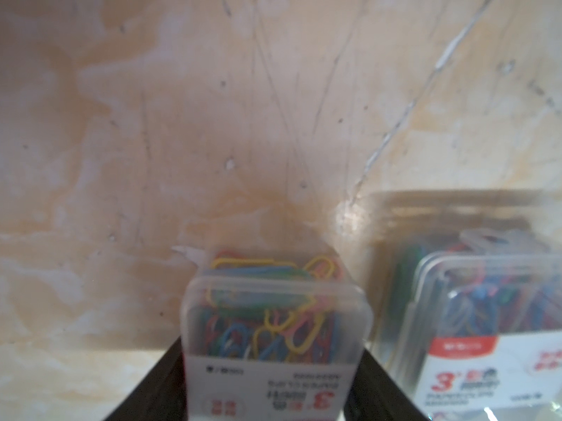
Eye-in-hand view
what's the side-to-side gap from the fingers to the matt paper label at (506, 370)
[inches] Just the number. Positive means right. 2.9
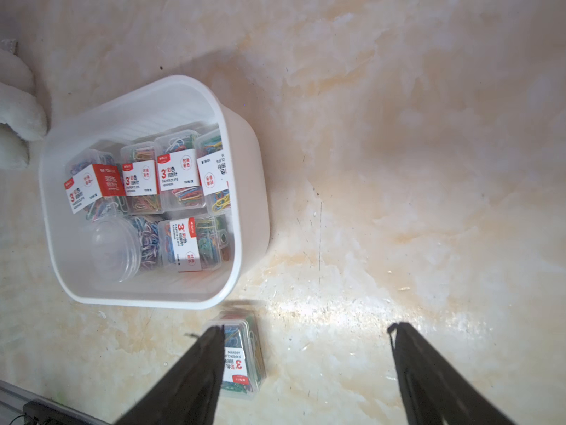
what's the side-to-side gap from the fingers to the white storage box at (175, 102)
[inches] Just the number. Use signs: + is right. -4.4
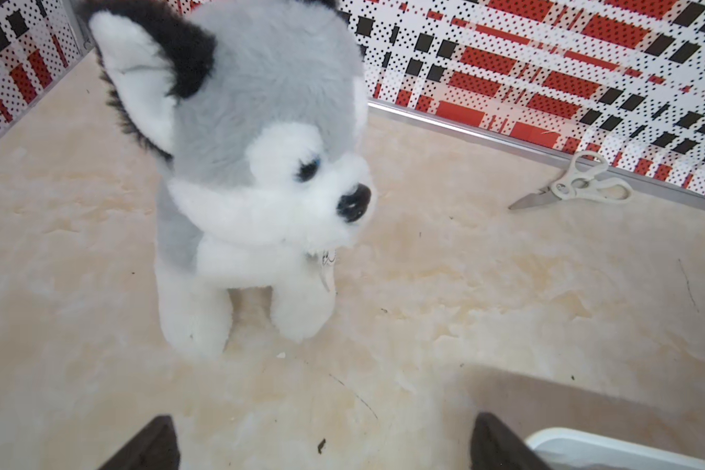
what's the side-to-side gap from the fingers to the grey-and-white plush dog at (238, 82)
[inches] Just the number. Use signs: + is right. -1.2
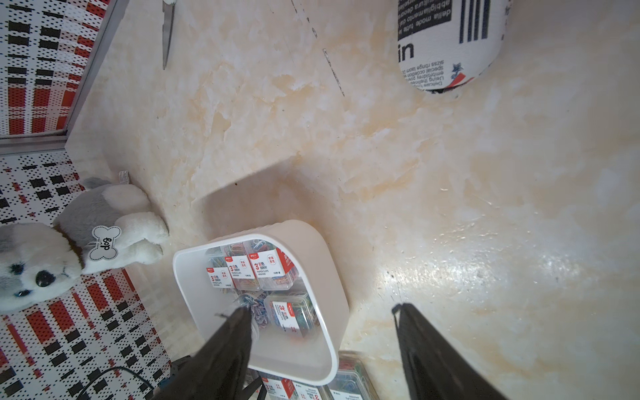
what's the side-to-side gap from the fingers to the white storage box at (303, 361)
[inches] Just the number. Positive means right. -0.9
